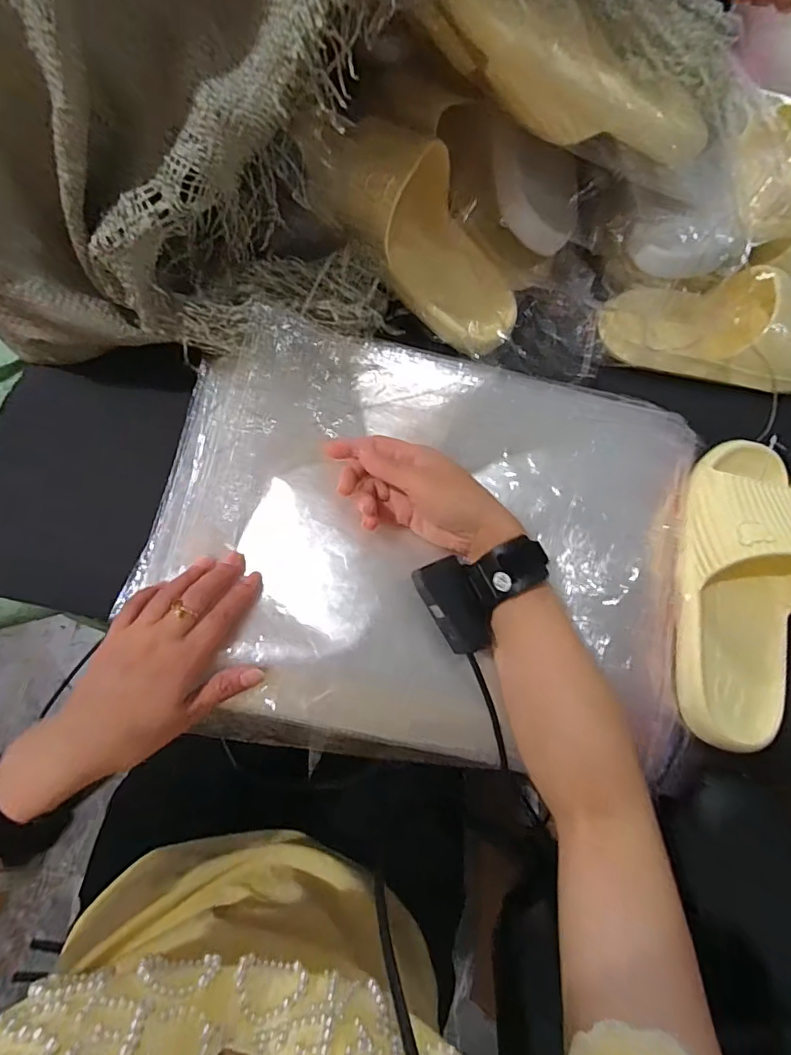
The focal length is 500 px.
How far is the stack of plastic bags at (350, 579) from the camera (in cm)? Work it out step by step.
Opposite edges: (117, 597), (688, 737)
Physical size ~ 44.5 cm
Size in the image = sqrt((688 - 117)**2 + (737 - 597)**2) = 588 px
Depth = focal length * physical size / size in the image = 500 * 44.5 / 588 = 37.8 cm
